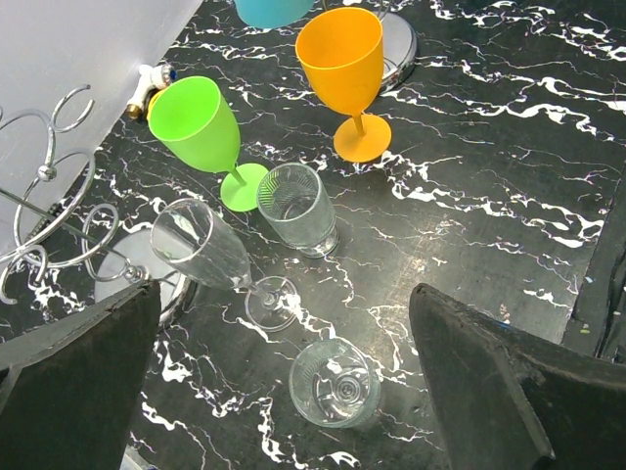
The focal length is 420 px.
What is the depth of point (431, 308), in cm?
12.7
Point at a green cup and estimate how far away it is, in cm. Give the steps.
Position in the image: (186, 107)
Opposite edges: (191, 166), (236, 121)
Size in the image = sqrt((236 - 191)^2 + (166 - 121)^2) = 64 px
Physical size ≈ 6.9 cm
Distance = focal length * physical size / size in the image = 420 * 6.9 / 64 = 45.3 cm
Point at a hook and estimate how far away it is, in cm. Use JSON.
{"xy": [2, 294], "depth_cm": 57.7}
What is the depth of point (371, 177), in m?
0.528
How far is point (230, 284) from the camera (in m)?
0.381
